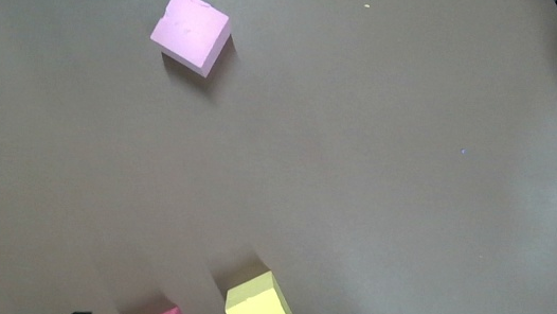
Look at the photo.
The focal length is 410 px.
Operator: Which side edge of the image is the pink block near <192, 33> close to, right or left?
Robot: left
Operator: With x increasing rightward, is the step dx from the image centre to the pink block near <192, 33> positive?
Robot: no
